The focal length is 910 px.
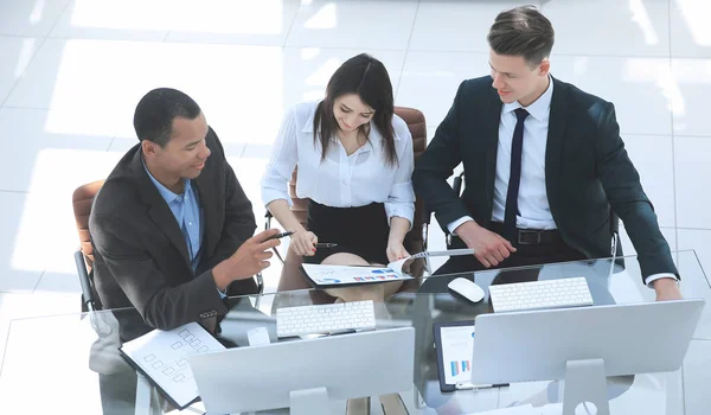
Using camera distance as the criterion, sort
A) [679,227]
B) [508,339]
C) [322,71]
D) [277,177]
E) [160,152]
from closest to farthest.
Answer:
[508,339] < [160,152] < [277,177] < [679,227] < [322,71]

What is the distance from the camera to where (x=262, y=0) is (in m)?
5.89

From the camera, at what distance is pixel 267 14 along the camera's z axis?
5758mm

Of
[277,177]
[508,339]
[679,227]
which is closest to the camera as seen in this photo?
[508,339]

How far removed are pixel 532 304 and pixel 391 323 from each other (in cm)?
42

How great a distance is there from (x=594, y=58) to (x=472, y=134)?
2.45 meters

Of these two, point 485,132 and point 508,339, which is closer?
point 508,339

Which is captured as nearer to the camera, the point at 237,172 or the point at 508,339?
the point at 508,339

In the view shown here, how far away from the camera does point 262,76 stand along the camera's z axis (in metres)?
5.24

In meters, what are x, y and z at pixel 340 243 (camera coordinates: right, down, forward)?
(-0.05, 0.13, 3.25)

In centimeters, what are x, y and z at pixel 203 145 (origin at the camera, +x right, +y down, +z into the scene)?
(-46, -19, 273)

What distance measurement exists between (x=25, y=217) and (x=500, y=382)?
2.85 meters

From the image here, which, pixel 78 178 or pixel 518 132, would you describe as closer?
pixel 518 132

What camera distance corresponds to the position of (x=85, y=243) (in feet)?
9.84

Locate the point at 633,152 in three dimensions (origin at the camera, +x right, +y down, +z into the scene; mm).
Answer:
(1402, -278, 4570)

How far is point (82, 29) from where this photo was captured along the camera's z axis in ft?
18.7

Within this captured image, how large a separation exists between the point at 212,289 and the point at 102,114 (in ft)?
8.81

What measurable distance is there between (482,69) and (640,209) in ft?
7.89

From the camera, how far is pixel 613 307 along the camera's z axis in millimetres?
2141

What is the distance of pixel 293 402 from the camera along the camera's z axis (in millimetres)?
2158

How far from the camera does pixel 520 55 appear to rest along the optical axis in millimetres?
2840

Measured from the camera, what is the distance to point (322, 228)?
327 cm

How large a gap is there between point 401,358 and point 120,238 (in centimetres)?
98
